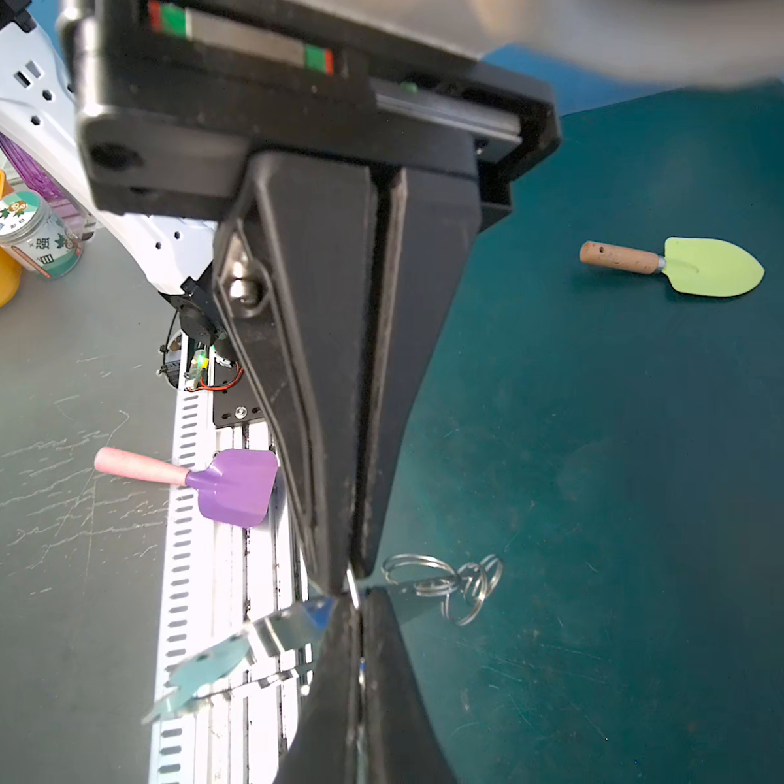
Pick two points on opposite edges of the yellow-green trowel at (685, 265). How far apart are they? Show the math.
Actual size ≈ 19.7 cm
Opposite edges: (579, 254), (763, 273)
Size in pixels = √((763 − 579)² + (273 − 254)²) = 185 px
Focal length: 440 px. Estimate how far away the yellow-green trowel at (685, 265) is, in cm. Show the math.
Depth = focal length × actual size / size in pixels = 440 × 19.7 / 185 = 46.9 cm
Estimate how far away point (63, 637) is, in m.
0.418
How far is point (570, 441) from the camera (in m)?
0.434
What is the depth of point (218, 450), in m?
0.482
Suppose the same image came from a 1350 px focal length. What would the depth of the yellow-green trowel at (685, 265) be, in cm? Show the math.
Depth = focal length × actual size / size in pixels = 1350 × 19.7 / 185 = 143.8 cm
